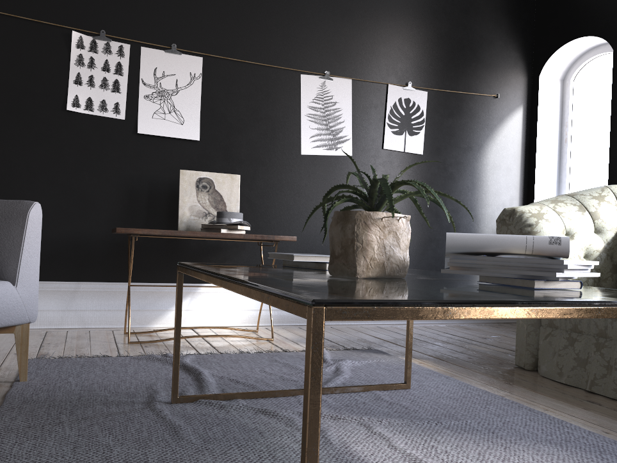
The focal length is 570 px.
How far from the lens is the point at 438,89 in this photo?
17.0ft

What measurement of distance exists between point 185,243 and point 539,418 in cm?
288

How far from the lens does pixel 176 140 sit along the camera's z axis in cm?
432

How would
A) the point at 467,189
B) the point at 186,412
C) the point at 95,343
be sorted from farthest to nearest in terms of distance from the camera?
the point at 467,189
the point at 95,343
the point at 186,412

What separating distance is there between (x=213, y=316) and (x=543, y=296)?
3.44 meters

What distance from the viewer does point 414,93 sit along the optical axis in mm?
5073

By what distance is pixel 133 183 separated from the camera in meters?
4.20

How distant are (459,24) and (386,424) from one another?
428cm

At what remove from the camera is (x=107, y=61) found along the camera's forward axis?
4143 mm

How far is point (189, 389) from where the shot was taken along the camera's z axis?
2.46 metres

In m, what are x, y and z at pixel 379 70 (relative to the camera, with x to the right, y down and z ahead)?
(0.62, -1.40, 4.96)

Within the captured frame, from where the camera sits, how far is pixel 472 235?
1.56 meters

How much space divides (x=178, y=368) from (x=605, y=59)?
4.87 metres

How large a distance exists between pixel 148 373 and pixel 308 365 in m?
2.03

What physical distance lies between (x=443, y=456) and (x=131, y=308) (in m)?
2.96

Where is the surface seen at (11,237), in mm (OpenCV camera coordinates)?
(-1282, 28, 2465)

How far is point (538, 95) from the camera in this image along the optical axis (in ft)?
18.0

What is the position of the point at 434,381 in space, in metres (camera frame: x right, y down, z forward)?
(0.63, 0.75, 2.81)

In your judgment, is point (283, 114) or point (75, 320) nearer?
point (75, 320)

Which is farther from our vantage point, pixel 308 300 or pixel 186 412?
pixel 186 412

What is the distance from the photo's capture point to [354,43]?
16.0 ft

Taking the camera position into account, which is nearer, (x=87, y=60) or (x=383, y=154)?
(x=87, y=60)

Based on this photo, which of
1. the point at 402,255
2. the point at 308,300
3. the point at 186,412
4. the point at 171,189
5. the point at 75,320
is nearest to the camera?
the point at 308,300
